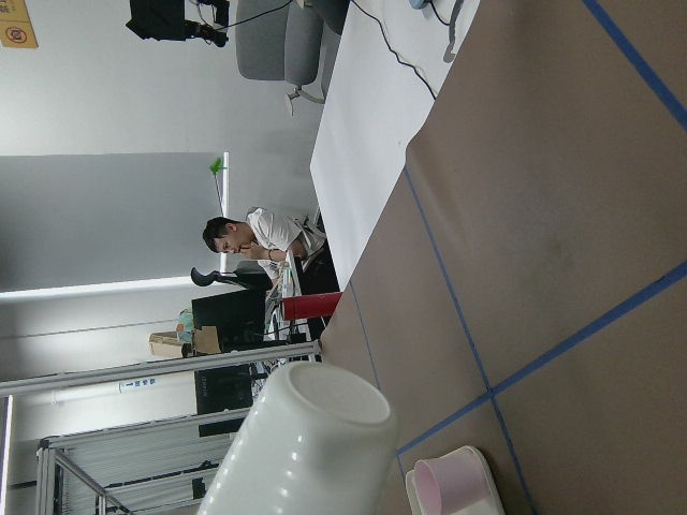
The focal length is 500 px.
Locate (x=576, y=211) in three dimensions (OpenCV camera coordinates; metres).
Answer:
(0.229, -0.043, 0.490)

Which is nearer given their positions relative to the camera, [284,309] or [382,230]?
[382,230]

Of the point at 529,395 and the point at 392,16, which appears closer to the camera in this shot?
the point at 529,395

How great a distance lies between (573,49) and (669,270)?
22.8 cm

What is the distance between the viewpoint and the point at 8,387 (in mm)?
1259

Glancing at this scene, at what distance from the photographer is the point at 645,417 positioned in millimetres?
434

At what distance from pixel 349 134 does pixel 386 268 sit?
1.931 ft

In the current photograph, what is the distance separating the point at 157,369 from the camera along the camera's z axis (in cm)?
135.0

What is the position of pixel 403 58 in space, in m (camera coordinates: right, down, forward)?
(0.124, -0.419, 1.054)

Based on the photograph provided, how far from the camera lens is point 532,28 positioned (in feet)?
1.730

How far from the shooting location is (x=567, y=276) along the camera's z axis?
1.673 ft

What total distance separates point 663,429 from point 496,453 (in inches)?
10.90

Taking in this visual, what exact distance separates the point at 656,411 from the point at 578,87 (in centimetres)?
30.3

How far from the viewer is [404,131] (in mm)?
1075

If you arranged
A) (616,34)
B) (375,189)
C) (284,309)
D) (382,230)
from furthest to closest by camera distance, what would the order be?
(284,309) → (375,189) → (382,230) → (616,34)

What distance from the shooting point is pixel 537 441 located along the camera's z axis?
57.6 centimetres

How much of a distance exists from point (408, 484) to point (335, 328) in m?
0.481

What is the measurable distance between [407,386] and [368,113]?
2.289 ft

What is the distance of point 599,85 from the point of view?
452 mm

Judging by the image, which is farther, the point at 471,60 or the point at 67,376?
the point at 67,376

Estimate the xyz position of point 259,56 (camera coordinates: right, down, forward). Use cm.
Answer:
(-44.1, -102.9, 255.6)

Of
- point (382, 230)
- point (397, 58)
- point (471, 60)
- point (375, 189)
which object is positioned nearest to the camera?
point (471, 60)

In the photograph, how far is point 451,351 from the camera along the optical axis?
75.0 cm
